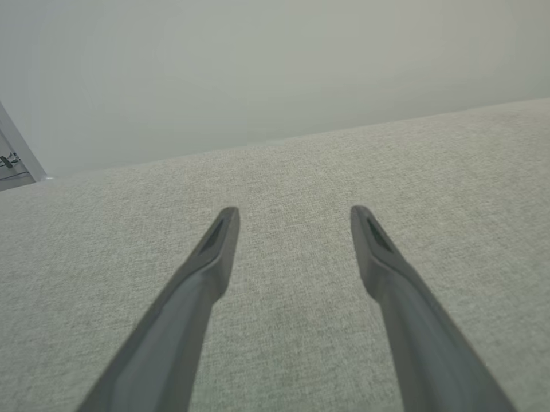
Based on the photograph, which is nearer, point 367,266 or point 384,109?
point 367,266

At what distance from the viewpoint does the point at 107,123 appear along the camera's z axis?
50.2cm

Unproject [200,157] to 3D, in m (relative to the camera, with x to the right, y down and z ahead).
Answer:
(-0.082, -0.054, 0.310)

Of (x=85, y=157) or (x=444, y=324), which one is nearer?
(x=444, y=324)

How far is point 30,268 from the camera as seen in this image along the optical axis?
18.2 centimetres

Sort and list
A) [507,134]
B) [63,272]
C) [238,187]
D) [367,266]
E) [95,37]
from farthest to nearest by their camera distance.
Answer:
[95,37], [507,134], [238,187], [63,272], [367,266]

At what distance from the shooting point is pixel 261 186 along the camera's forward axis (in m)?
0.228

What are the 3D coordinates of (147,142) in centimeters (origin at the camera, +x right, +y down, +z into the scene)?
(-24.4, -12.3, 53.4)

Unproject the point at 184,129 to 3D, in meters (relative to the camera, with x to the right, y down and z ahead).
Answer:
(-0.171, -0.146, 0.528)

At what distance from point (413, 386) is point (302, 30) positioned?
506mm

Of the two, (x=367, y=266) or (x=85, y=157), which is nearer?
(x=367, y=266)

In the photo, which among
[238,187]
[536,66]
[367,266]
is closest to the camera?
[367,266]

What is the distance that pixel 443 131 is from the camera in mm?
286

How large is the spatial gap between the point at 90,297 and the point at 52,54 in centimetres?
46.1

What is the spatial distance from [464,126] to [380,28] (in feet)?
0.885

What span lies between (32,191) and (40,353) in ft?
0.698

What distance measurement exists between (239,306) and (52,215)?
0.631 feet

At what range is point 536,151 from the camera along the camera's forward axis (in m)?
0.231

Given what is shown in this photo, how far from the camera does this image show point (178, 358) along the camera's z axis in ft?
0.201

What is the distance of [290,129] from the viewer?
55.2 cm

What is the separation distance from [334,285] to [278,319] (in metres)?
0.034

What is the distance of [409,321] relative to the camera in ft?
0.208

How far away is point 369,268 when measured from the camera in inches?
3.23
